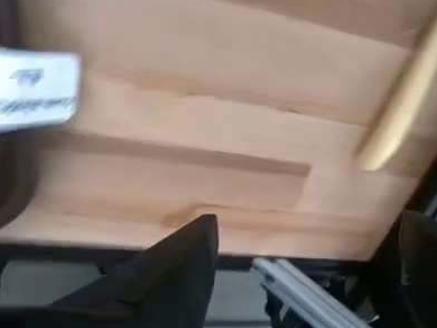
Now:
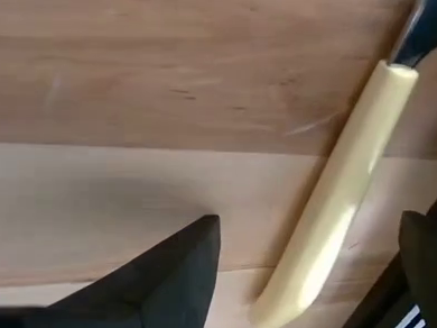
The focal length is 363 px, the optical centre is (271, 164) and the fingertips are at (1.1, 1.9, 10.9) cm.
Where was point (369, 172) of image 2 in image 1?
out of view
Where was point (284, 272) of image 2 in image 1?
[381, 124]
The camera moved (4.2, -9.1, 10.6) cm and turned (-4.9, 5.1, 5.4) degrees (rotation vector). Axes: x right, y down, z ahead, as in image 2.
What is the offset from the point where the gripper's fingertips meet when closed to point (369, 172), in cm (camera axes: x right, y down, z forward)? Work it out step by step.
In image 1: out of view, so can't triangulate
Estimated depth ≈ 10.8 cm
Right of the camera = (x − centre x) × depth ÷ focal length = (369 − 271) × 10.8 ÷ 363 = 2.9 cm
Down from the camera = (y − centre y) × depth ÷ focal length = (172 − 164) × 10.8 ÷ 363 = 0.2 cm
Offset = (right, down, depth) − fingertips = (2.9, 0.2, 10.8) − (1.1, 1.9, 10.9) = (1.8, -1.7, -0.1) cm
Would closing now pinch that exact spot? maybe
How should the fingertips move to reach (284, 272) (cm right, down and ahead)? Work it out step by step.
In image 1: (381, 124)
Lens distortion: small
Without the rotation = (381, 124) rotated by (4.9, -5.1, -5.4) degrees = (342, 85)
Parallax in y = 85 − 272 = -187 px
Pixels from centre = 85 − 164 = -79 px
Depth = (focal length × move down − pixels from centre × move ahead) ÷ parallax = (363 × (-9.1) − (-79) × 10.6) ÷ (-187) = (-3303.3 − (-837.4)) ÷ (-187) = -2465.9 ÷ (-187) = 13.2 cm
Right of the camera = (x − centre x) × depth ÷ focal length = (284 − 271) × 13.2 ÷ 363 = 0.5 cm
Down from the camera = (y − centre y) × depth ÷ focal length = (272 − 164) × 13.2 ÷ 363 = 3.9 cm
Offset = (right, down, depth) − fingertips = (0.5, 3.9, 13.2) − (1.1, 1.9, 10.9) = (-0.6, 2.0, 2.3) cm
Would closing now pinch that exact spot? no
